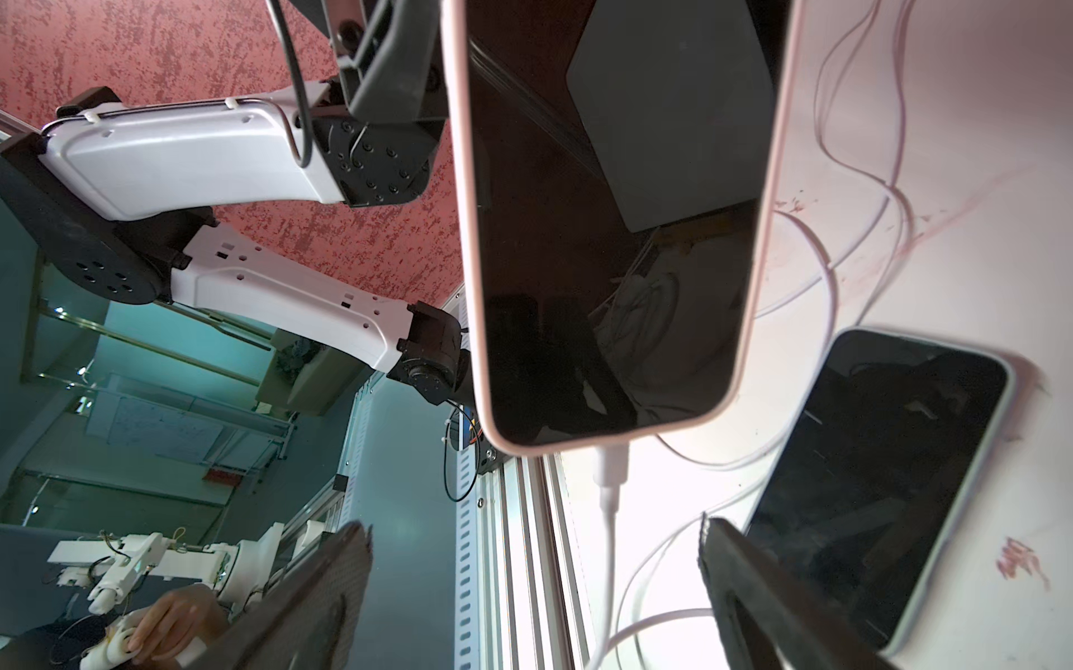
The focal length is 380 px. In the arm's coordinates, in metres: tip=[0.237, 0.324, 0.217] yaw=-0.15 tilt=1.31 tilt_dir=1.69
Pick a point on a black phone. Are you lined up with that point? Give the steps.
Black phone: pixel (892, 436)
Where the gripper would land if lowered straight down: (800, 622)
Error right in the image ~ 0.079 m
Error up in the image ~ 0.067 m
Image right, in the arm's axes = (cos(yaw), sin(yaw)) = (cos(-0.15), sin(-0.15)) = (0.989, -0.149)
Image up, in the arm's axes = (-sin(yaw), cos(yaw)) = (0.149, 0.989)
Move = error right * image right + error up * image up = 0.079 * (0.989, -0.149) + 0.067 * (0.149, 0.989) = (0.088, 0.054) m
New position = tip + move = (0.237, 0.324) + (0.088, 0.054) = (0.325, 0.378) m
Length of the move = sqrt(0.088**2 + 0.054**2) = 0.103 m
Lined up (within 0.02 m)? 0.103 >= 0.02, so no
